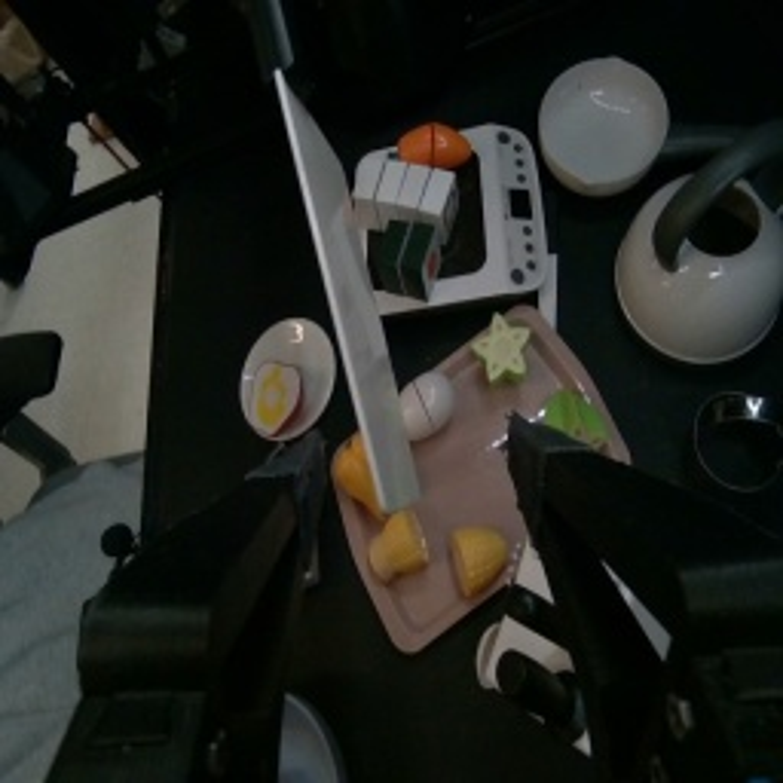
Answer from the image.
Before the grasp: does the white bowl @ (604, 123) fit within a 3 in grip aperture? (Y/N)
N

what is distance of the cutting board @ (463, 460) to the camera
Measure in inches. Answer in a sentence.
Looking through the camera, the cutting board @ (463, 460) is about 16.0 in away.

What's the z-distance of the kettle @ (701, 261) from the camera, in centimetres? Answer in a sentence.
Seen from the camera, the kettle @ (701, 261) lies at a depth of 34.9 cm.

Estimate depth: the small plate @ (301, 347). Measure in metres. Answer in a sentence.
The small plate @ (301, 347) appears at a camera distance of 0.479 m.

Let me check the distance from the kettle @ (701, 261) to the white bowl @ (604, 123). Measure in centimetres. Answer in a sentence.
The direct distance between the kettle @ (701, 261) and the white bowl @ (604, 123) works out to 16.7 cm.

